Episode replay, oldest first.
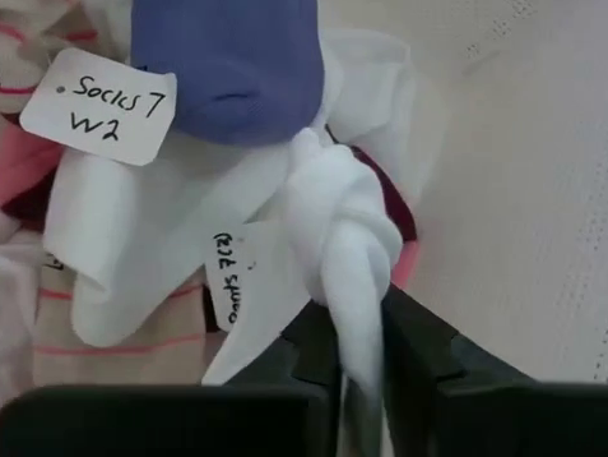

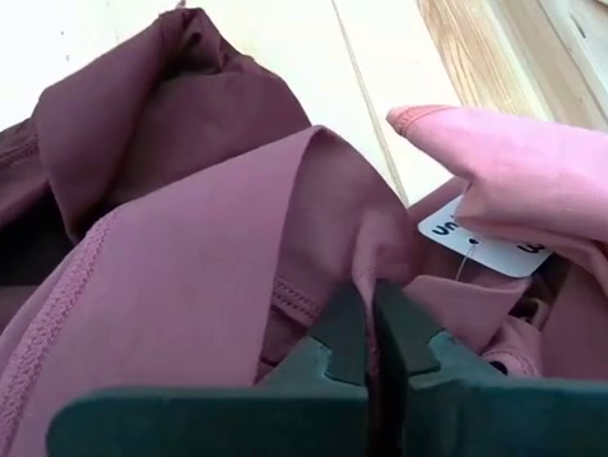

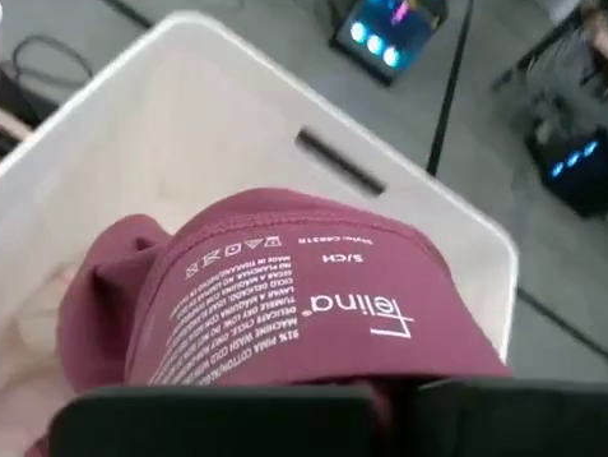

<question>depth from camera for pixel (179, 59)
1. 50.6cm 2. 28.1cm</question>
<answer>2</answer>
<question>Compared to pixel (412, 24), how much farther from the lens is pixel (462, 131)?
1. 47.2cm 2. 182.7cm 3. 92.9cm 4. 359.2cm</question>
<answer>1</answer>
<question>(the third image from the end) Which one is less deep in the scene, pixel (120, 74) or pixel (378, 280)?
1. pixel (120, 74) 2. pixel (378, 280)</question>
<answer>2</answer>
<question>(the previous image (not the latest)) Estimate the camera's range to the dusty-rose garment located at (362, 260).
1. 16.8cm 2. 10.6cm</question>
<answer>2</answer>
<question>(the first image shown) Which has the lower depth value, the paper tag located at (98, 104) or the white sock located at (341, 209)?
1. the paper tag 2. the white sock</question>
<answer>2</answer>
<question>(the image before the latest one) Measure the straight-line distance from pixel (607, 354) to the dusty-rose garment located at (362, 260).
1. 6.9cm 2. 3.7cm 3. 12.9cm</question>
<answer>1</answer>
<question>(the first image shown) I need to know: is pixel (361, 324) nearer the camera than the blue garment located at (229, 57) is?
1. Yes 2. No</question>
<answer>1</answer>
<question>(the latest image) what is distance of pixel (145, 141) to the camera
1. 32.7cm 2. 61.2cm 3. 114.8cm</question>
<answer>1</answer>
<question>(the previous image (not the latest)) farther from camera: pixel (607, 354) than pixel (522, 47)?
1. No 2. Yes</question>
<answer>1</answer>
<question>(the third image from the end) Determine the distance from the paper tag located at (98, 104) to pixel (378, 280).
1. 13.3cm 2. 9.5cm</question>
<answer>2</answer>
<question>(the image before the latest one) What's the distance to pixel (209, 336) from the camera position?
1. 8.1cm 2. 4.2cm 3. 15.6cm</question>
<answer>1</answer>
